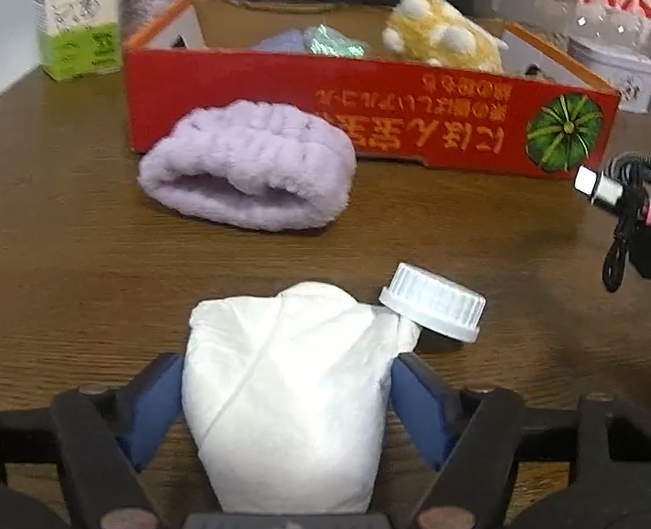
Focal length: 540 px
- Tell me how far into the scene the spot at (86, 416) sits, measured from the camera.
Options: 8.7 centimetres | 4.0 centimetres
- 8.7 centimetres
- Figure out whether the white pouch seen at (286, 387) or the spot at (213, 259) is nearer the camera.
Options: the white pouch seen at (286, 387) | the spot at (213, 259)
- the white pouch seen at (286, 387)
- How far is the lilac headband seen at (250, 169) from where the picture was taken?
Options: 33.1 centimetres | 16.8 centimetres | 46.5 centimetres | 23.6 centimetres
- 23.6 centimetres
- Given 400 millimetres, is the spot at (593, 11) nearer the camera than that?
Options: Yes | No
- No
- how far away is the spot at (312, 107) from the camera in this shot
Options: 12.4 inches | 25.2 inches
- 12.4 inches
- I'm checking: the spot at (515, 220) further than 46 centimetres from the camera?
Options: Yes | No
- No
